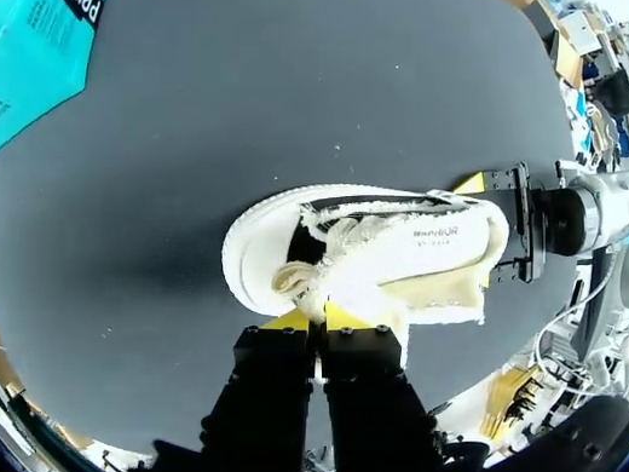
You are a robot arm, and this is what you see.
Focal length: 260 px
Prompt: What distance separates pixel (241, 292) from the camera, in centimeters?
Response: Roughly 18.2 cm from the viewpoint.

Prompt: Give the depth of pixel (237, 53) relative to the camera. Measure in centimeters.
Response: About 18.2 cm.

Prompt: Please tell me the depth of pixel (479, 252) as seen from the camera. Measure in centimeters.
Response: Maybe 22.0 cm.

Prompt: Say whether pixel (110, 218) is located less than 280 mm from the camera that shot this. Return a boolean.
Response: True

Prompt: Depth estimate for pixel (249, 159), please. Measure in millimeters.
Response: It's 198 mm away.

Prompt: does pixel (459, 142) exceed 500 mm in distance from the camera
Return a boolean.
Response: False

